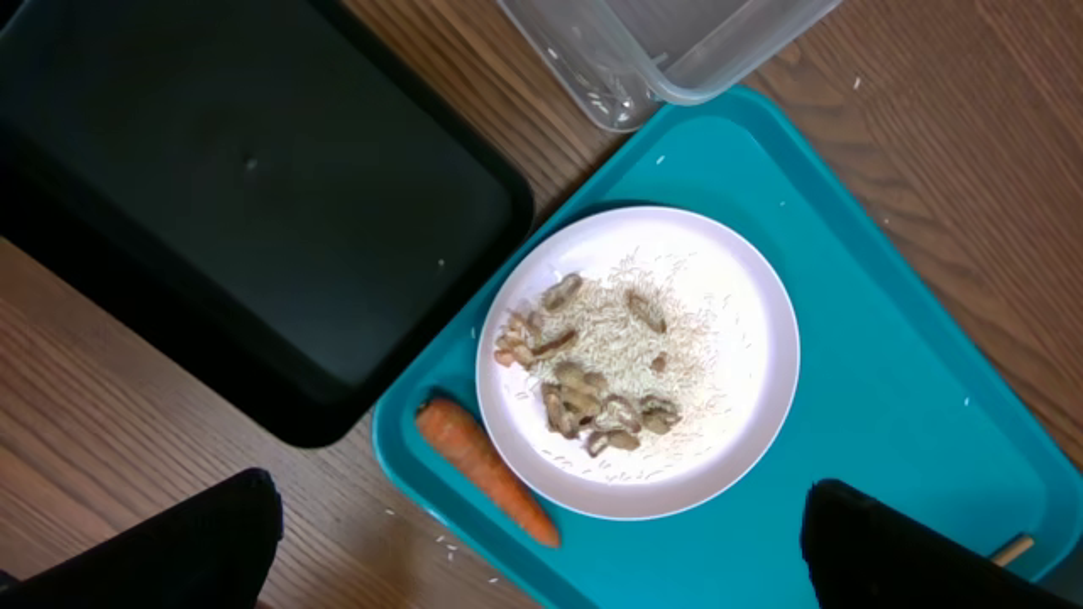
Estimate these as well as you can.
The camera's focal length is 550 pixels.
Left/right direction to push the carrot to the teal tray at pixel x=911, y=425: right.
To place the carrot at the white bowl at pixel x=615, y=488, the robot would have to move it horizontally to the right in the image.
